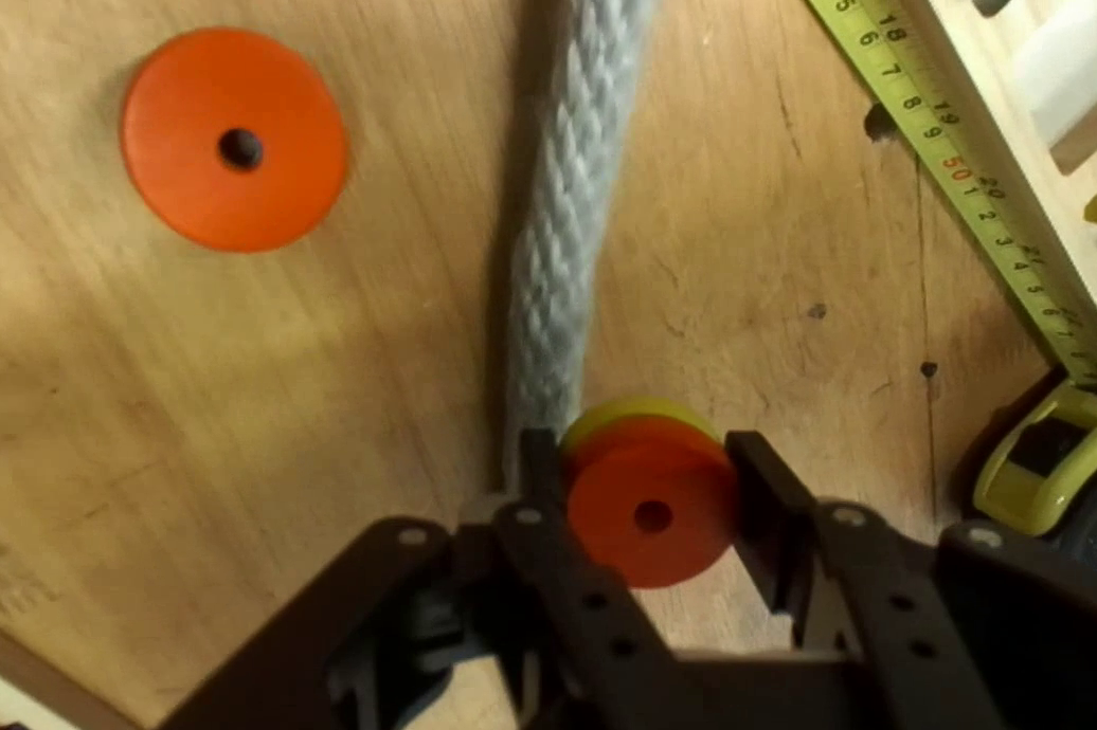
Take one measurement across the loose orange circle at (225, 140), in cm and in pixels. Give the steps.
Physical span ~ 3.6 cm
Opposite edges: (121, 140), (347, 140)
Span in the image = 347 - 121 = 226 px
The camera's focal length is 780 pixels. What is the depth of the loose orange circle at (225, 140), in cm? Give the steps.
Depth = focal length * physical span / span in the image = 780 * 3.6 / 226 = 12.4 cm
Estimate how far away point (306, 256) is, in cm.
16.2
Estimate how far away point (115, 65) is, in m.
0.139
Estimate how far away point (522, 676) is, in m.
0.112
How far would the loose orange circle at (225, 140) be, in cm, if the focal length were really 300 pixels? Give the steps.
Depth = focal length * physical span / span in the image = 300 * 3.6 / 226 = 4.8 cm
